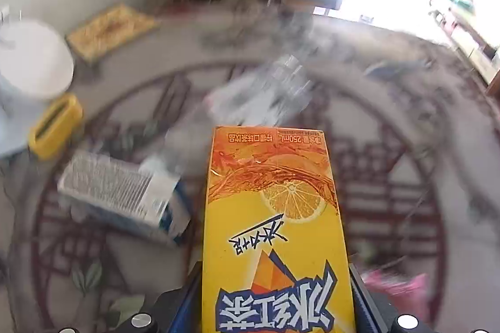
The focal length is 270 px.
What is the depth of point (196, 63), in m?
0.325
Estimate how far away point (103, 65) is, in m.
0.325
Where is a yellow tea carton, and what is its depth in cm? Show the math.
Pixel: (277, 280)
Opposite edges: (202, 282), (350, 272)
Apparent size = sqrt((350 - 202)**2 + (282 - 272)**2) = 148 px
Actual size ~ 5.6 cm
Distance = focal length * actual size / apparent size = 270 * 5.6 / 148 = 10.2 cm
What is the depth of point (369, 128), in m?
0.288
